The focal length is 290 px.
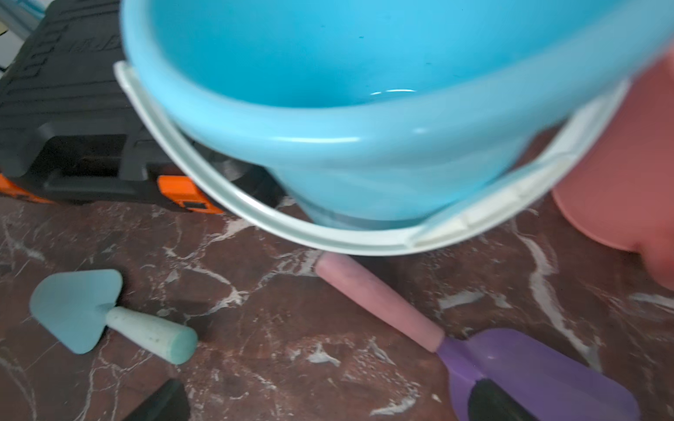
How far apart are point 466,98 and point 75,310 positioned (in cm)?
37.6

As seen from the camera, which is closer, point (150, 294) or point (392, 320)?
point (392, 320)

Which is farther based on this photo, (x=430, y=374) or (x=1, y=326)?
(x=1, y=326)

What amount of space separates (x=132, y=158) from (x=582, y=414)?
0.35 metres

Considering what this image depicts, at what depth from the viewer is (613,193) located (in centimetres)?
18.7

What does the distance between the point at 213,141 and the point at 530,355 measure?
21.7 cm

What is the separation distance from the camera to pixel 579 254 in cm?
22.0

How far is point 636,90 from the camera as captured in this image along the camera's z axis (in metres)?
0.16

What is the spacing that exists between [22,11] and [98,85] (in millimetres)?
491

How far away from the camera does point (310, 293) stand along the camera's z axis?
247 millimetres

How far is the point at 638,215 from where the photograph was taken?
18.4 centimetres

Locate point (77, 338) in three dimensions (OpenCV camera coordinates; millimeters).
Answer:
(-247, 114, 265)

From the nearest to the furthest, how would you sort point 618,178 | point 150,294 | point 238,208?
point 238,208 → point 618,178 → point 150,294

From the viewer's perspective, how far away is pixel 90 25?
0.35m

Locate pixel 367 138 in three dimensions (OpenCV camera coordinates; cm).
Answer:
(0.7, -1.7, 7.5)

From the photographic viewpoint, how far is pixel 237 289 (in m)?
0.26

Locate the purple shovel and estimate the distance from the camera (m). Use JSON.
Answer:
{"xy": [550, 377], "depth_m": 0.181}

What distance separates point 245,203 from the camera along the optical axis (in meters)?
0.13
